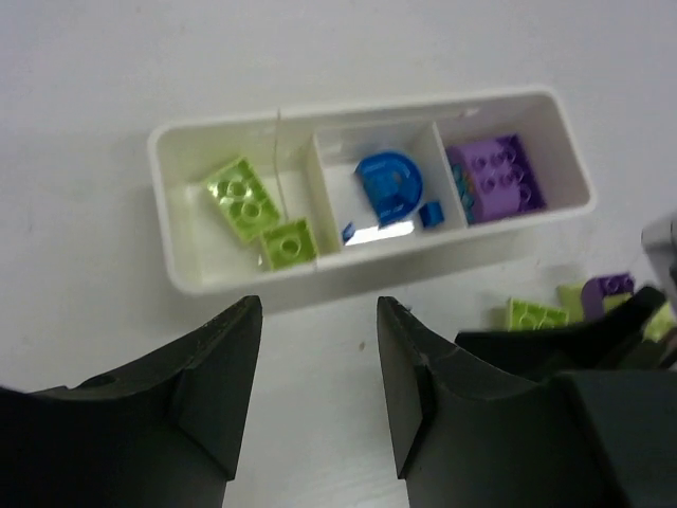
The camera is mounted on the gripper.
If someone named the wrong side of the lime green brick at column 236, row 187 for the purple brick at column 492, row 171 from the camera's view, which side would a correction say: right or left? right
Picture this frame reflected across its vertical center line. On which side of the lime green brick at column 236, row 187, right or left, does the purple brick at column 492, row 171 land? left
When listing objects in order starting from the image's right edge, does the small blue brick at column 431, row 214 come after or before the gripper? before
